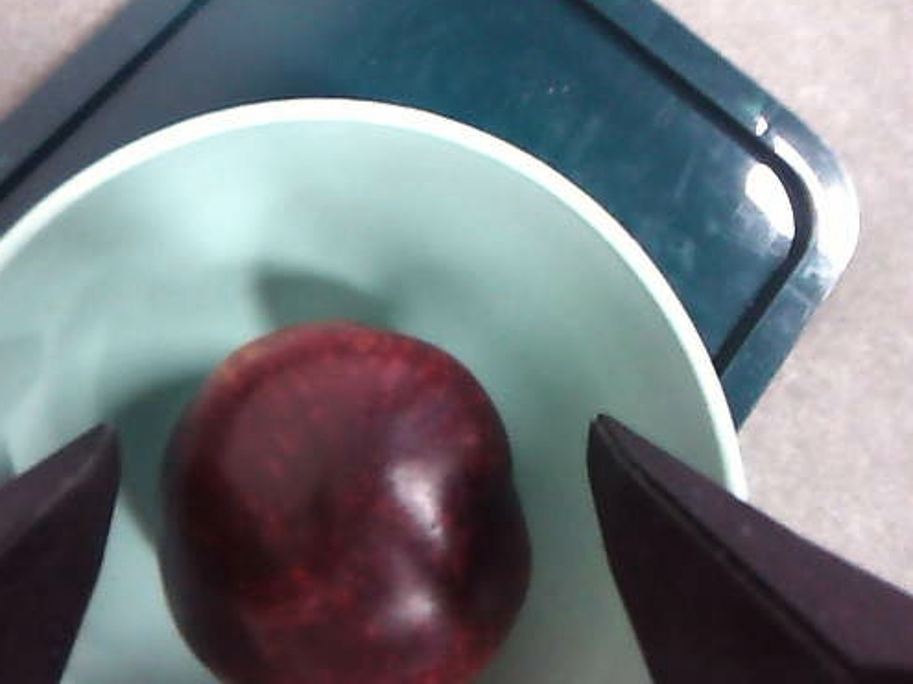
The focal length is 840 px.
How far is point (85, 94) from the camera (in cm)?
18.4
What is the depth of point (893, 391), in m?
0.200
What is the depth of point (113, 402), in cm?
16.0
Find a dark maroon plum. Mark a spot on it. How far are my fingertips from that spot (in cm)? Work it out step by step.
Where the fingertips would meet: pixel (363, 443), depth ≈ 12.3 cm
Dark maroon plum: pixel (343, 500), depth ≈ 11.5 cm
Forward = object depth − fingertip depth = 11.5 − 12.3 = -0.8 cm
Right of the fingertips ≈ -0.3 cm
Down from the fingertips ≈ 0.6 cm
Distance = √(forward² + right² + down²) = √((-0.8)² + (-0.3)² + 0.6²) = 1.0 cm
